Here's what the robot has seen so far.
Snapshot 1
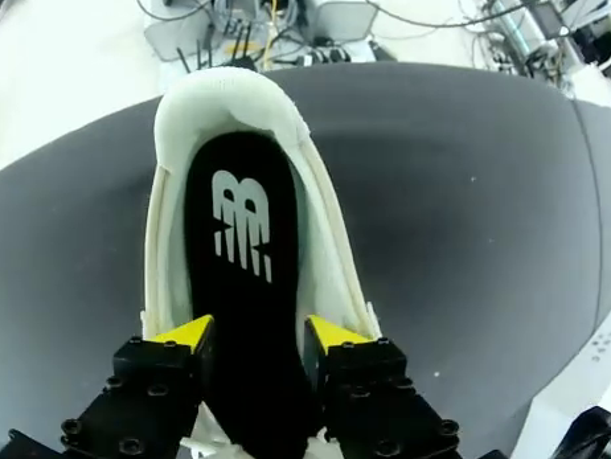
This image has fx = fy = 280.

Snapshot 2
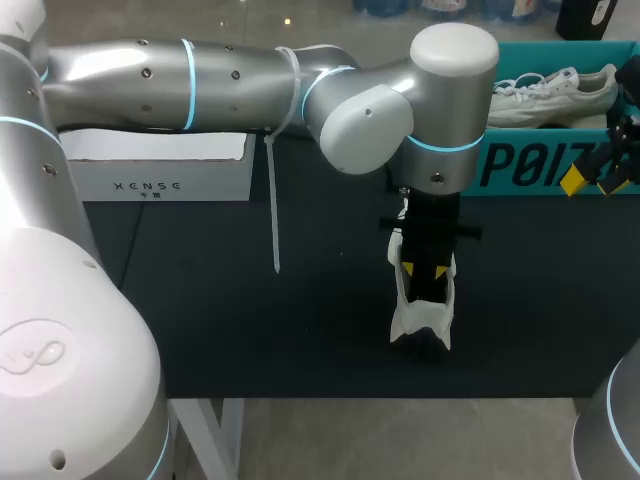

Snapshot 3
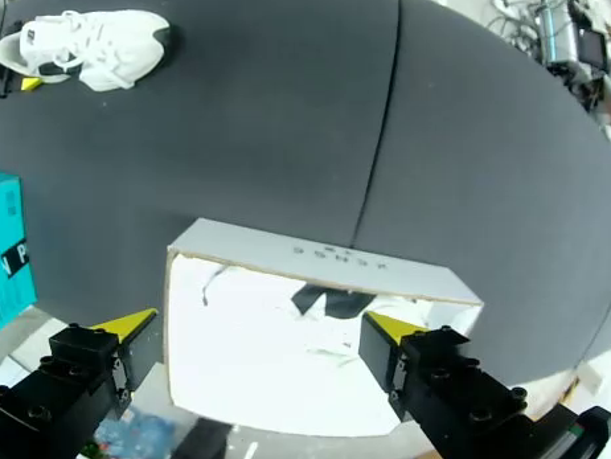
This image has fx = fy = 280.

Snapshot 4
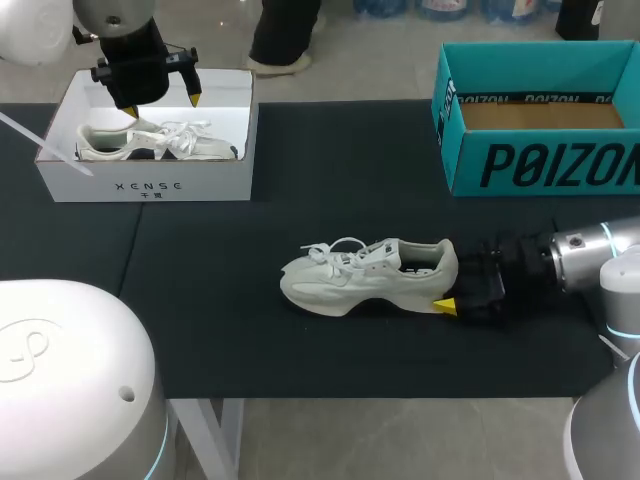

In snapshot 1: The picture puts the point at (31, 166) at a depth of 16 centimeters.
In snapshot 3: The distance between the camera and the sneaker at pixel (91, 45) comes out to 20 centimeters.
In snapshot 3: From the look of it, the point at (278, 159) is 33 centimeters from the camera.
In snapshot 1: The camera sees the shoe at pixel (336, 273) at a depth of 11 centimeters.
